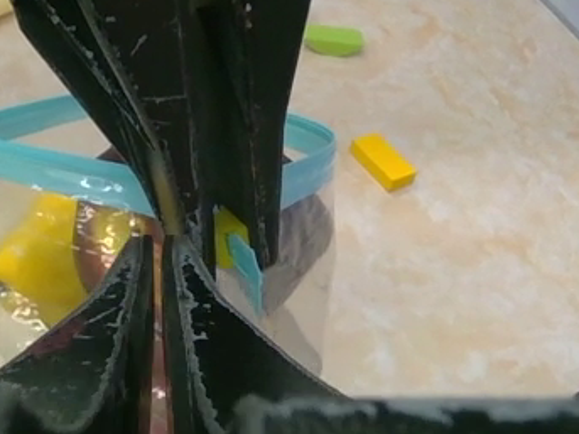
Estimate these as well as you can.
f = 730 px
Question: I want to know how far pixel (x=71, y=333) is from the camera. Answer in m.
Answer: 0.092 m

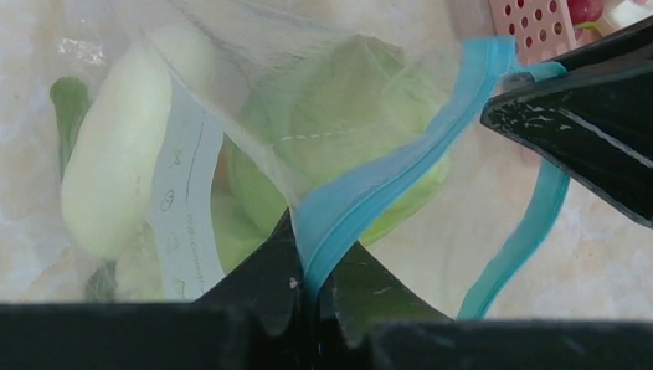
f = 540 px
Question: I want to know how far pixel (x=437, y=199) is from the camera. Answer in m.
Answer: 0.398 m

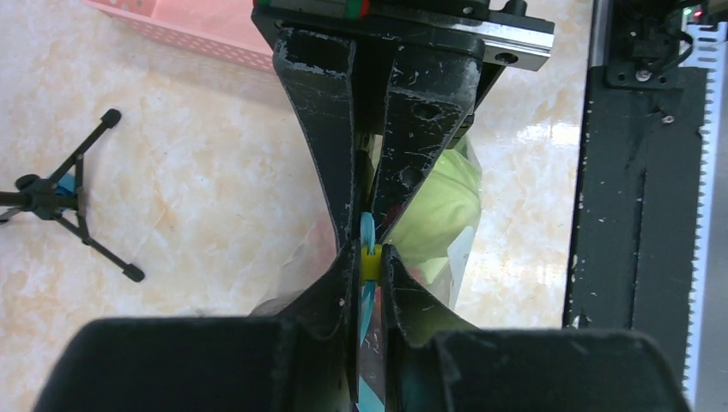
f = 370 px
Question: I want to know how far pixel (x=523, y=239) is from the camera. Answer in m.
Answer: 0.394 m

